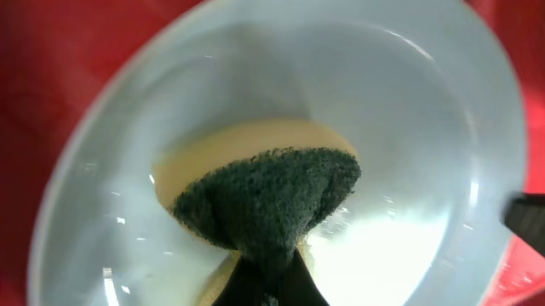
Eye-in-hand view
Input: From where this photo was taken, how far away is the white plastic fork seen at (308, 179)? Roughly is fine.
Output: This photo doesn't show any white plastic fork.
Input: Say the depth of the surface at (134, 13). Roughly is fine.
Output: Somewhere near 8cm.
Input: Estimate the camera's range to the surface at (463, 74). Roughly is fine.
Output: Estimated at 12cm.
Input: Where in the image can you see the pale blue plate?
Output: (409, 127)
